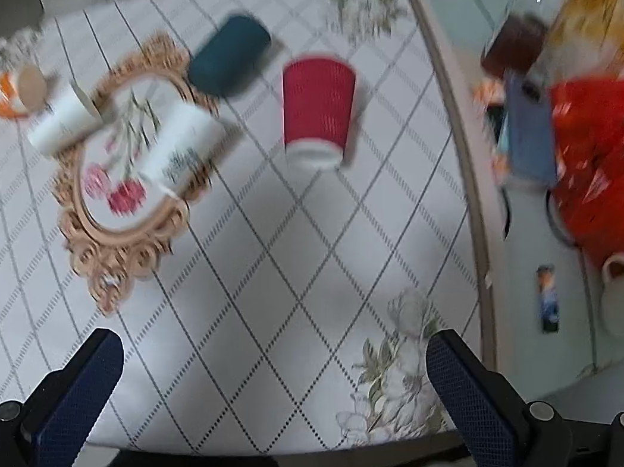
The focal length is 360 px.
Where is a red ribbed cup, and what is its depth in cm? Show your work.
Pixel: (316, 116)
Opposite edges: (282, 112), (353, 112)
Size in the image = 353 - 282 = 71 px
Actual size: about 7.5 cm
Distance from the camera = focal length * actual size / size in the image = 360 * 7.5 / 71 = 38.0 cm
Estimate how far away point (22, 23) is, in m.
1.554
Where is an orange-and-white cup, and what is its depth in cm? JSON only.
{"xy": [19, 90], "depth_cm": 39.3}
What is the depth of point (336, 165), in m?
0.380
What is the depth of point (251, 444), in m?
0.306
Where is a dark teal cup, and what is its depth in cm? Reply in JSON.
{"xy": [230, 56], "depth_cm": 39.7}
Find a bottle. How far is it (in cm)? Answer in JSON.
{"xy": [517, 38], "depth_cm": 37.1}
